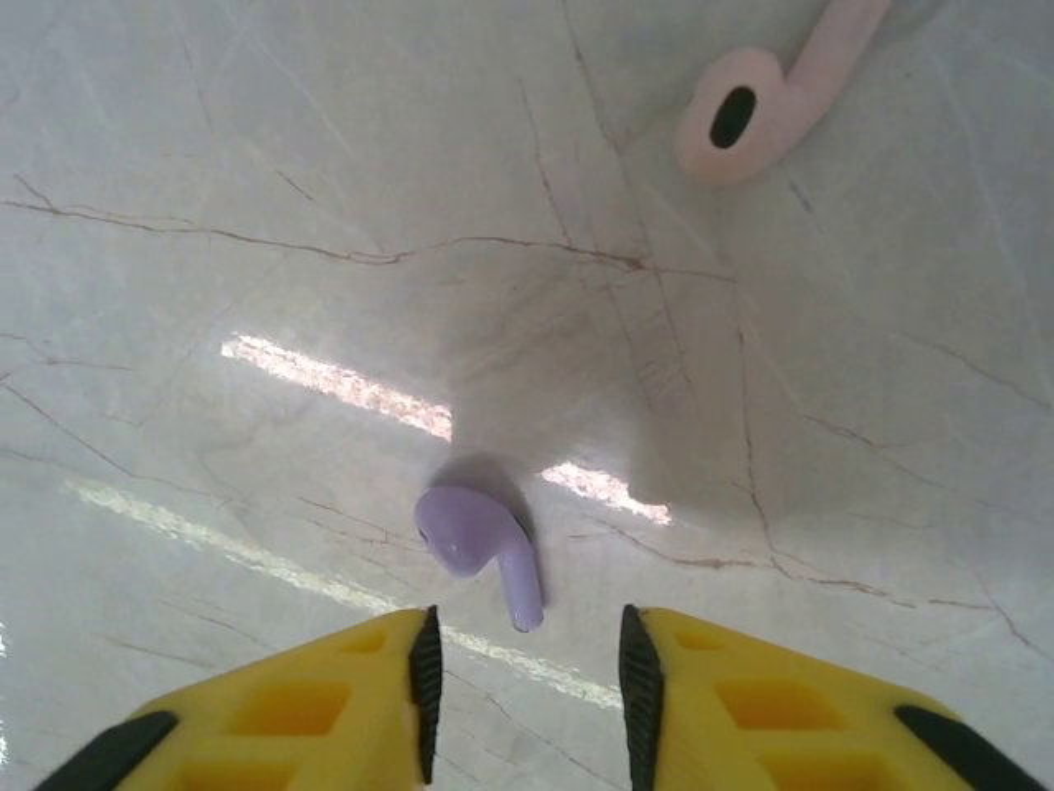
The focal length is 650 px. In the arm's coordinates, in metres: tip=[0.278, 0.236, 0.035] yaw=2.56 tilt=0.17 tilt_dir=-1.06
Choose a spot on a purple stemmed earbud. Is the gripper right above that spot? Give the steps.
Purple stemmed earbud: at (478, 536)
Where the gripper would land: (549, 544)
Error right in the picture ≈ -0.011 m
Error up in the picture ≈ 0.005 m
Picture right, in the arm's axes = (cos(yaw), sin(yaw)) = (cos(2.56), sin(2.56)) = (-0.836, 0.549)
Picture up, in the arm's axes = (-sin(yaw), cos(yaw)) = (-0.549, -0.836)
Move = error right × picture right + error up × picture up = -0.011 × (-0.836, 0.549) + 0.005 × (-0.549, -0.836) = (0.006, -0.010) m
New position = tip + move = (0.278, 0.236) + (0.006, -0.010) = (0.284, 0.226) m
Distance to move = √(0.006² + (-0.010)²) = 0.012 m
Lined up (within 0.02 m)? 0.012 < 0.02, so yes
